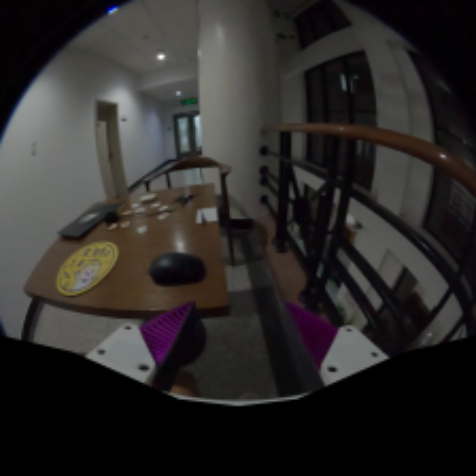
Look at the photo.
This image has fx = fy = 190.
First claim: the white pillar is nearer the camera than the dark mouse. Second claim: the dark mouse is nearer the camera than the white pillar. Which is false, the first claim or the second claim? the first claim
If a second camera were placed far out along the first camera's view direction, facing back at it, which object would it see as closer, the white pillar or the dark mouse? the white pillar
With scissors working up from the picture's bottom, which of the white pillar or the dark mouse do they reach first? the dark mouse
